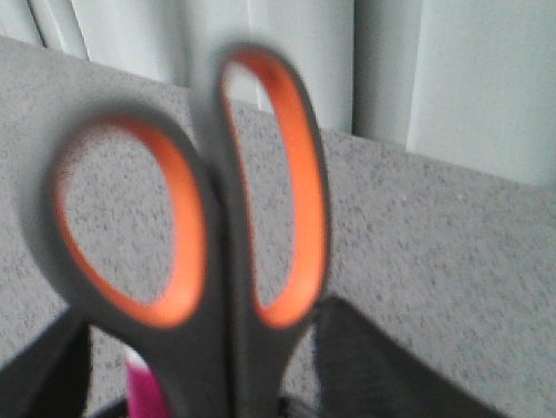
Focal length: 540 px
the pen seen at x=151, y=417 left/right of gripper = Left.
